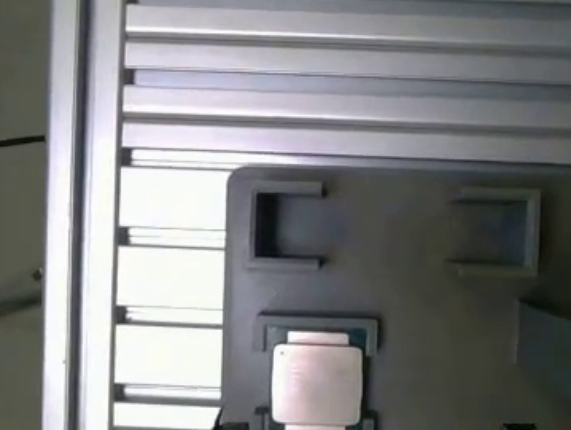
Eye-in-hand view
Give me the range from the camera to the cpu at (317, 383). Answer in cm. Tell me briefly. About 28.9 cm from the camera.
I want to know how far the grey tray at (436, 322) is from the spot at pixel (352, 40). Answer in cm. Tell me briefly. Looks like 14.5 cm.
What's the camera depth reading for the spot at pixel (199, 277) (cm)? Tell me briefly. It's 31.7 cm away.
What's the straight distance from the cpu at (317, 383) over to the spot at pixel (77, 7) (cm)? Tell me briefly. roughly 21.8 cm
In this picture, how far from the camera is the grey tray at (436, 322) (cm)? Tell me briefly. It's about 30.0 cm away.
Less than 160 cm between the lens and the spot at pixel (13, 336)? yes
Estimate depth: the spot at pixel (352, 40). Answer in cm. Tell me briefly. Roughly 31.4 cm from the viewpoint.
